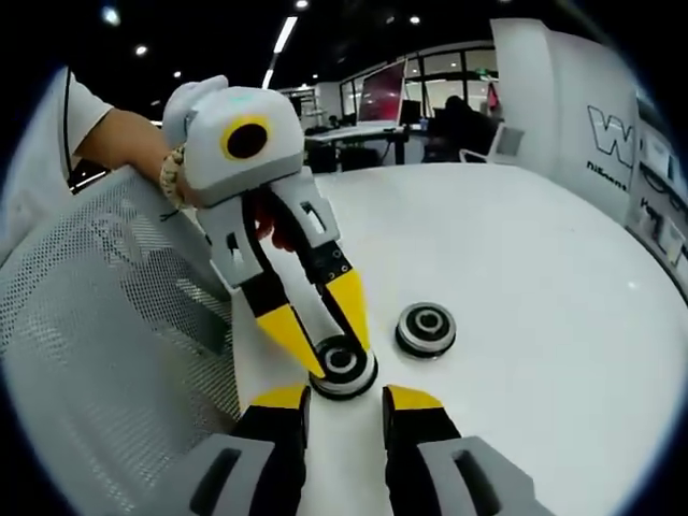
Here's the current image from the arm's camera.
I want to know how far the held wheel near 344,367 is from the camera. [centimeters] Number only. 13.0
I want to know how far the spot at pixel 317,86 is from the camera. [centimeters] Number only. 365.9
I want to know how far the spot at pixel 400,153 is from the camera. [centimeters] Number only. 71.4
